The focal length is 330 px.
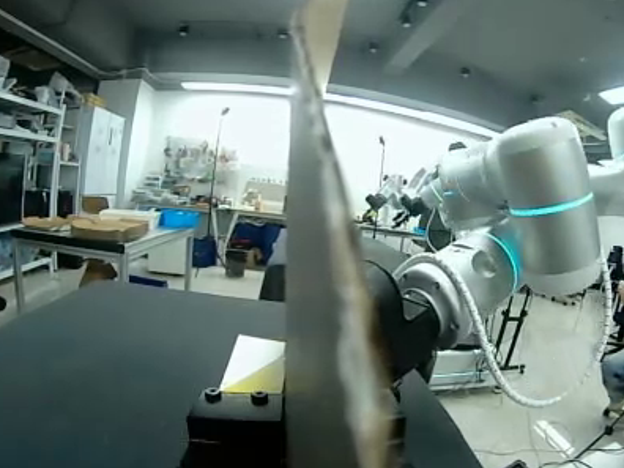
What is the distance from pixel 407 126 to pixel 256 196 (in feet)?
8.645

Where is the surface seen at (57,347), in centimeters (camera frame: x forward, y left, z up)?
(36.8, 38.1, -16.9)

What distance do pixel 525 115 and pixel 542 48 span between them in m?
1.847

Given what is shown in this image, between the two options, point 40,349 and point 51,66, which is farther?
point 51,66

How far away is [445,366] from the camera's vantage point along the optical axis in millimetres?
1564

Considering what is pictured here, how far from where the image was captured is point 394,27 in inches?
136.12

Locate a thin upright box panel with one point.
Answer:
(328, 330)

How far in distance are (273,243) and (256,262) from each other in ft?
1.086

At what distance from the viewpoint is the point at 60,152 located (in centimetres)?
268.4

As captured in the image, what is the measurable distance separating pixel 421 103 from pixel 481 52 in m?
1.209

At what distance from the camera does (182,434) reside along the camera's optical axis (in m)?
0.278

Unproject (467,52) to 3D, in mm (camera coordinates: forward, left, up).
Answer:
(3683, -2143, 2480)

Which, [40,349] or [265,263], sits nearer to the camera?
[40,349]

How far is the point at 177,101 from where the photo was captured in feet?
14.869

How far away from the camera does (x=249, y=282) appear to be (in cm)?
356.9

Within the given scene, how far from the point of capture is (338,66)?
4232mm

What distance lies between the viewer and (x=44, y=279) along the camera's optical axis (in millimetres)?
2478

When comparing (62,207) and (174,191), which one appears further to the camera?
(174,191)
